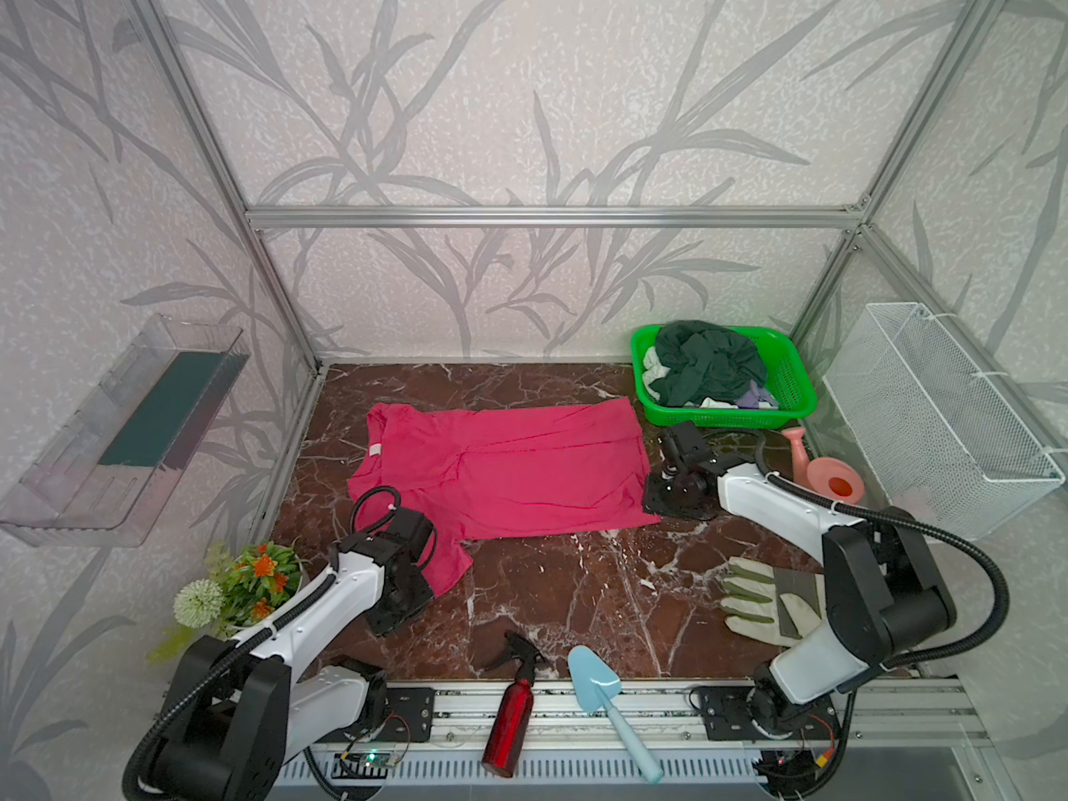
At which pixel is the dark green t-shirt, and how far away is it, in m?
(705, 360), 1.065 m
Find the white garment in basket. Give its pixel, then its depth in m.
(654, 370), 1.186 m
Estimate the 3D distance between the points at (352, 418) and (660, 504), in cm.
70.6
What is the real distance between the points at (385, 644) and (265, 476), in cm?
48.6
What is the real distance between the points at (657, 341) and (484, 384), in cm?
42.4
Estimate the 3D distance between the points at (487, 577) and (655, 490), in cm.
33.8
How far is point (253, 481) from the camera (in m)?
1.034
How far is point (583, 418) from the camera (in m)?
1.113
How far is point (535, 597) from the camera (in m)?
0.871
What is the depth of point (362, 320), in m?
1.192
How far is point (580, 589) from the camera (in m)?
0.880
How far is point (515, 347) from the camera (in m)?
1.256
